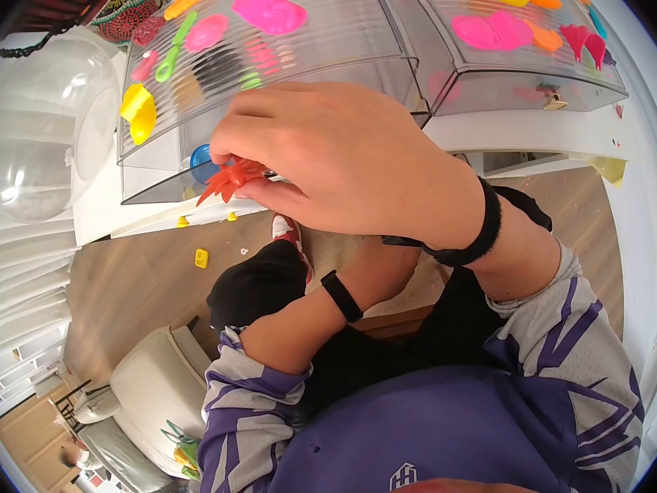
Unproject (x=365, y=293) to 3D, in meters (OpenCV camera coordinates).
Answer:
(0.049, 0.062, 0.325)

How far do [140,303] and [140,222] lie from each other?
3.450 feet

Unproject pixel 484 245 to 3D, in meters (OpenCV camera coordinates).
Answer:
(0.114, -0.001, 0.161)

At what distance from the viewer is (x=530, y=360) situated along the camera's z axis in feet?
0.599

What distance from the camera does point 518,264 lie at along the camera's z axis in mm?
178

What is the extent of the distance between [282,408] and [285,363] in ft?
0.260

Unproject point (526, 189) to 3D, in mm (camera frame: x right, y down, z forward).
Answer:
(877, -259, 846)

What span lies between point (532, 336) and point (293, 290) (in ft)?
1.632

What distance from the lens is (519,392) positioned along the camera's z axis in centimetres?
18.2

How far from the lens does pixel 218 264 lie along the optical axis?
1099mm

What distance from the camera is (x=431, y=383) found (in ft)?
0.976

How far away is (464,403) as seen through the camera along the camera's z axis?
0.209m

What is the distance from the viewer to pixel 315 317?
316mm

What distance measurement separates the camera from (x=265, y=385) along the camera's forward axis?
306 mm

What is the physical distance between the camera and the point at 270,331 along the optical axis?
32.6 centimetres
